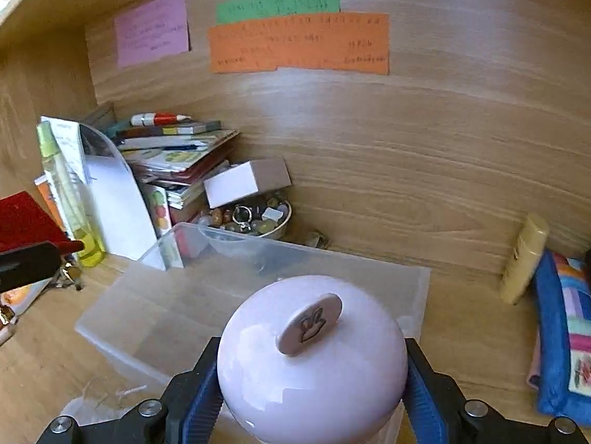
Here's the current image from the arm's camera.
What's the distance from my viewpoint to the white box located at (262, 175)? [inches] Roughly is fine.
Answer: From the lens, the white box located at (262, 175) is about 13 in away.
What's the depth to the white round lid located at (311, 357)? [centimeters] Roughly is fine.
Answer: Seen from the camera, the white round lid located at (311, 357) lies at a depth of 8 cm.
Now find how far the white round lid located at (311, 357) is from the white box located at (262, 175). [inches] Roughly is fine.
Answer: As the crow flies, the white box located at (262, 175) to the white round lid located at (311, 357) is 11 in.
